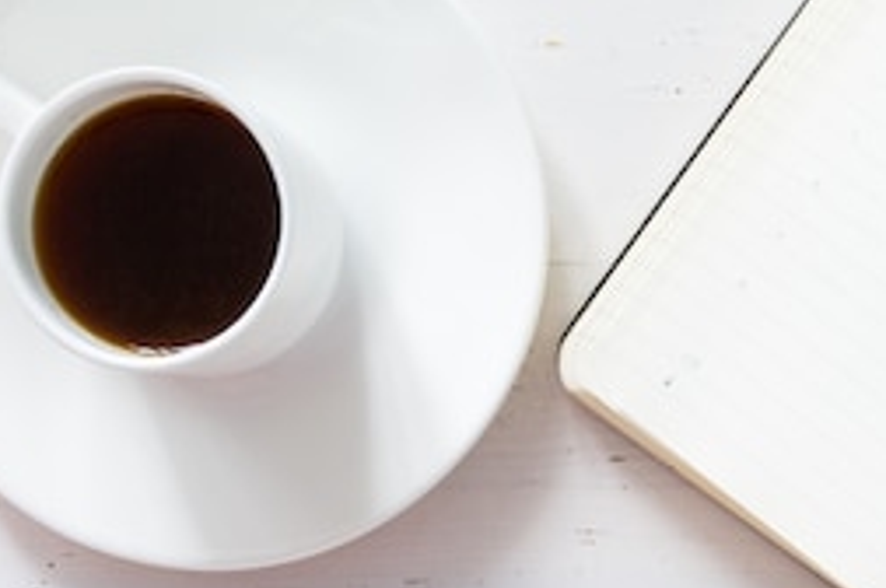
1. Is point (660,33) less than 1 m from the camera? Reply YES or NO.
YES
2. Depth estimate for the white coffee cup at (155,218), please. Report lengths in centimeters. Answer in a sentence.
Looking through the camera, the white coffee cup at (155,218) is about 63.9 cm away.
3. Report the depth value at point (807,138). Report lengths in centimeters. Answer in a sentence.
From the viewpoint of this photo, point (807,138) is 64.6 cm away.
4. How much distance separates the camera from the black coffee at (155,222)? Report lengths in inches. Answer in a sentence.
The distance from the camera to the black coffee at (155,222) is 25.2 in.
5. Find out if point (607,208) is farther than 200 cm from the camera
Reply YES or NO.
NO
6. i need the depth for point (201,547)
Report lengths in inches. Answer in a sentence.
Point (201,547) is at a depth of 25.8 in.
